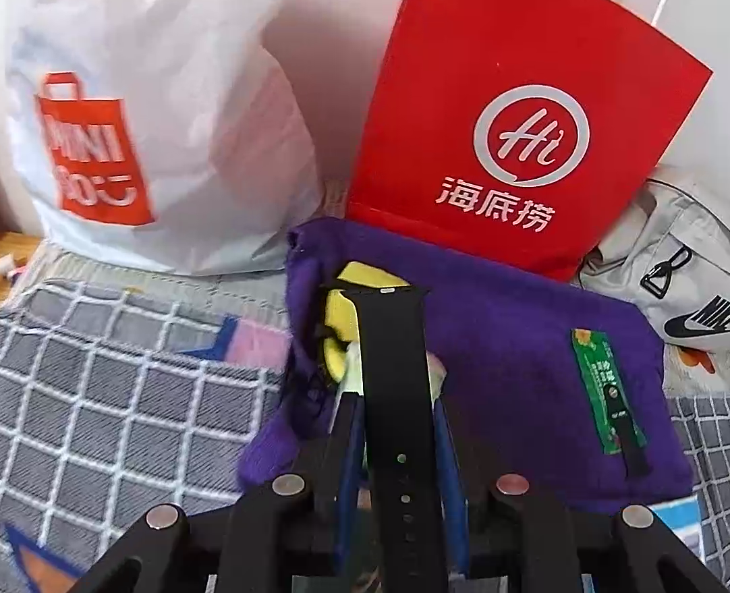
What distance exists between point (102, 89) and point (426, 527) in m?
0.23

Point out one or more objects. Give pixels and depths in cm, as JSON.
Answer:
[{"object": "black watch strap", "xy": [401, 440], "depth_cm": 11.4}, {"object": "white Miniso bag", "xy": [148, 55], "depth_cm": 14.7}, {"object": "red paper bag", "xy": [513, 123], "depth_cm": 25.0}, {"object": "purple towel", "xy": [513, 345], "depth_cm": 33.6}]

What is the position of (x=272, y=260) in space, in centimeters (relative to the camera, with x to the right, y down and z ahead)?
(-7.0, -2.7, 30.9)

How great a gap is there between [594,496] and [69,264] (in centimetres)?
46.0

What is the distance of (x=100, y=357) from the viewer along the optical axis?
24.8 cm

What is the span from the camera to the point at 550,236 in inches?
12.77

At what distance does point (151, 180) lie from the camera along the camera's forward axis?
0.662 ft

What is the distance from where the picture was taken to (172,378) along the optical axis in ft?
0.84

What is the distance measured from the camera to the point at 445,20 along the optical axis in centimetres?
20.4

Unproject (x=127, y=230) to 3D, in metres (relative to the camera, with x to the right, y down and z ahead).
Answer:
(-0.151, -0.042, 0.230)

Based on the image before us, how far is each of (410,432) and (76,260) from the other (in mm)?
311

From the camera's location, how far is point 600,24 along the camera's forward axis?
185mm

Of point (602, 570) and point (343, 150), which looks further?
point (343, 150)

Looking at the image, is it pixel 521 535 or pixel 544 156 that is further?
pixel 544 156

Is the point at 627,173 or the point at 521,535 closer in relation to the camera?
the point at 521,535

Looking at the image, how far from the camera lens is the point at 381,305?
0.14 metres

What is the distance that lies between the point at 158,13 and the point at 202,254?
0.17 m

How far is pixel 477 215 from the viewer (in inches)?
12.50
